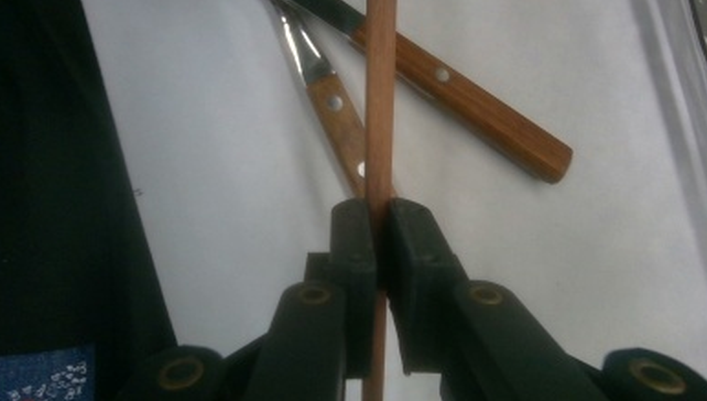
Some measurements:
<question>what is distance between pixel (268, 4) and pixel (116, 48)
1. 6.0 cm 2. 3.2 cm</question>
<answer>1.</answer>
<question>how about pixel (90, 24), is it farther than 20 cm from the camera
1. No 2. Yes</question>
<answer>1.</answer>
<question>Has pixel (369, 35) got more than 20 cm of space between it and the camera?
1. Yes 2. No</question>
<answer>2.</answer>
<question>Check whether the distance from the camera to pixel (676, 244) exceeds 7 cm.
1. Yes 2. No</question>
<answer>1.</answer>
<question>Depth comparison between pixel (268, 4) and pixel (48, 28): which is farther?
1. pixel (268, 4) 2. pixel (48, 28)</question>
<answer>2.</answer>
